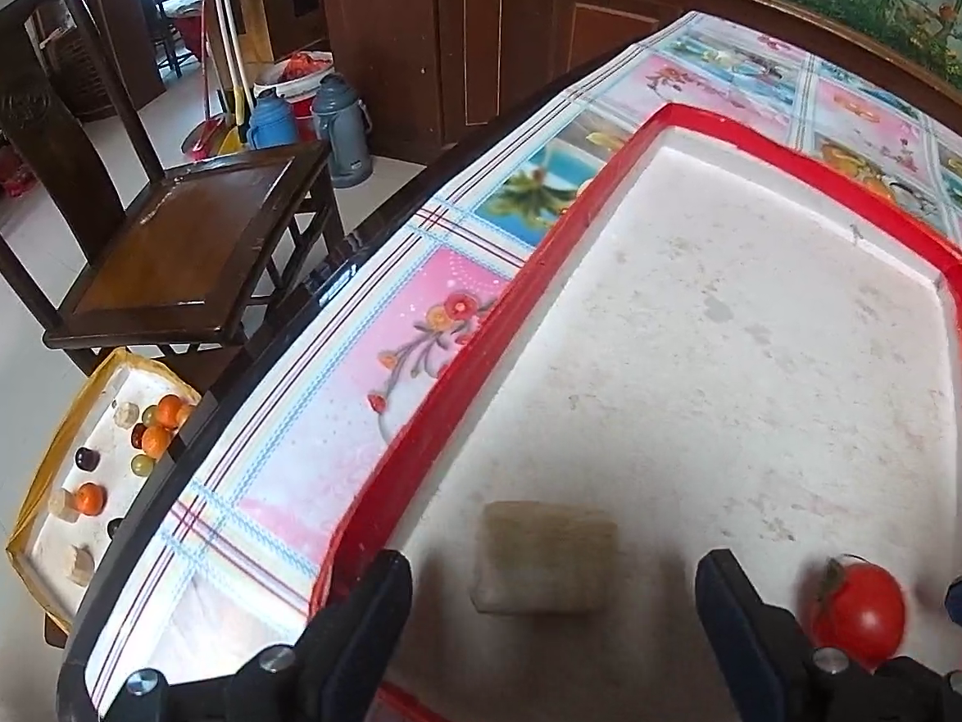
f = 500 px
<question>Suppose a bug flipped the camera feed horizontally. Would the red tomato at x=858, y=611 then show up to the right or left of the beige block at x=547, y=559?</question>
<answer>left</answer>
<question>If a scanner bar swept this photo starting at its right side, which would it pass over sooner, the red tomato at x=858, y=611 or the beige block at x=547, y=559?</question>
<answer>the red tomato</answer>
